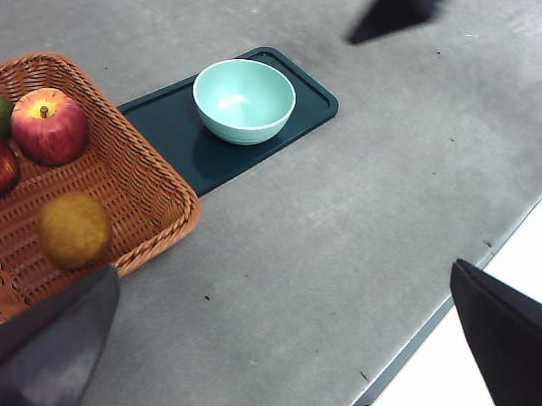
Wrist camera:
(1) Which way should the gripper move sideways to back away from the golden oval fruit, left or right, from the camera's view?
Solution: right
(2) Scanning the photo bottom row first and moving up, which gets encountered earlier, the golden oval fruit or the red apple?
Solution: the golden oval fruit
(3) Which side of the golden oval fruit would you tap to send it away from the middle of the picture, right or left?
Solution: right
